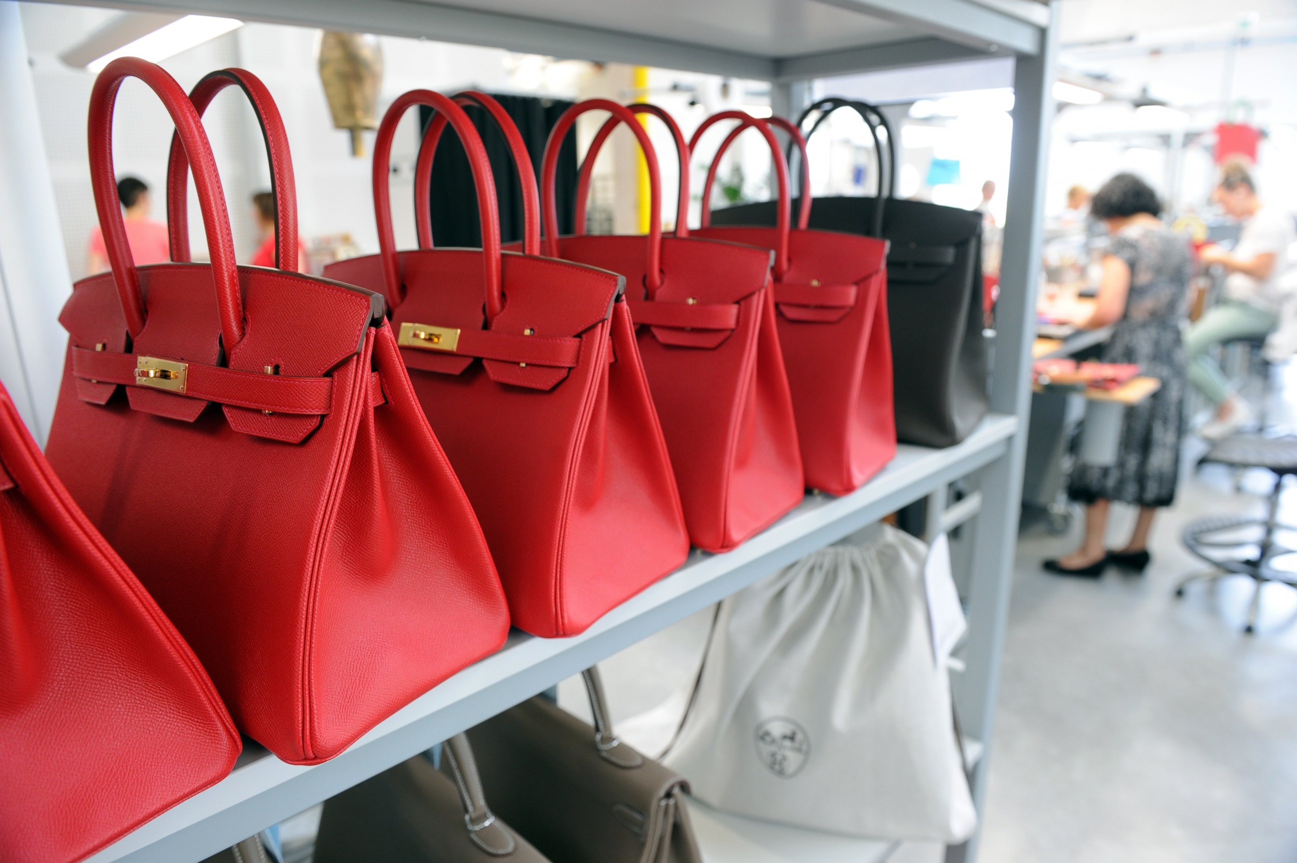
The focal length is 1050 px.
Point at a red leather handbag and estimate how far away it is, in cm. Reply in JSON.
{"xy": [266, 468], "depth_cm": 63.2}
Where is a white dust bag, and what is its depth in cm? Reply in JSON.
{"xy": [830, 701], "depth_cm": 119.6}
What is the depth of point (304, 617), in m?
0.604
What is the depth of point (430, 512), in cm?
66.8
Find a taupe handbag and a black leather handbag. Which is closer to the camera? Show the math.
Taupe handbag: at (421, 818), depth ≈ 95.2 cm
Black leather handbag: at (912, 289), depth ≈ 114.3 cm
Compare the depths: 95.2 < 114.3
Answer: taupe handbag
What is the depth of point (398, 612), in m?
0.658
